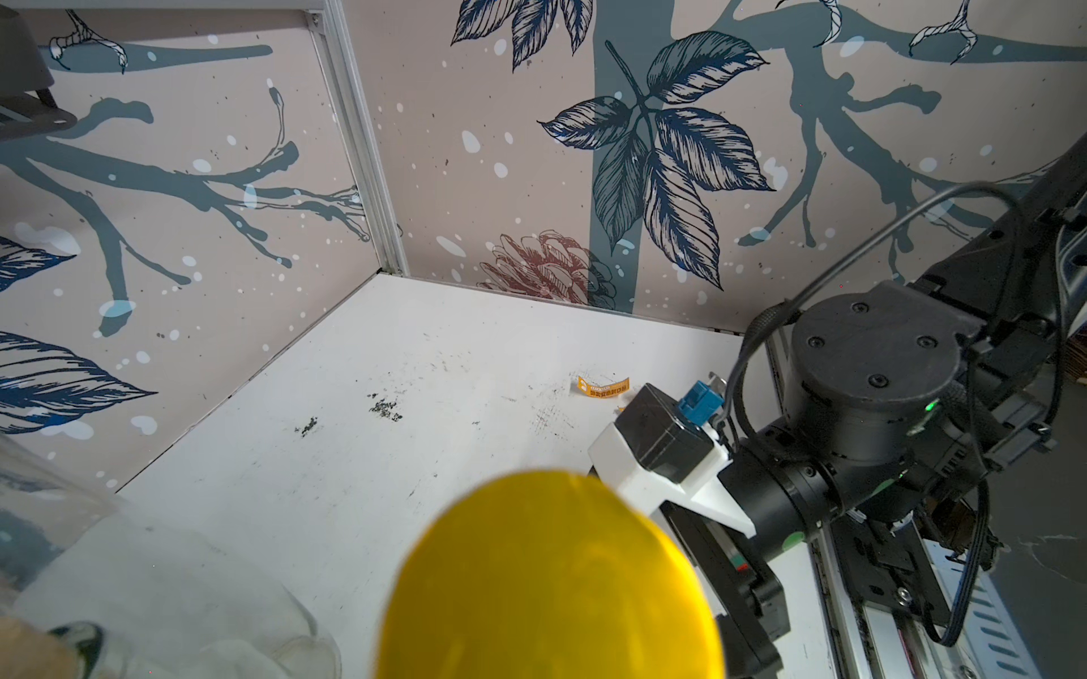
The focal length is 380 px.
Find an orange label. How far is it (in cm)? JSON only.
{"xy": [602, 392], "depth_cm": 51.1}
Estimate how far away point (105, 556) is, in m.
0.368
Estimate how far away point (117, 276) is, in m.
0.424
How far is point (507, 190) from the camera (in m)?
0.643
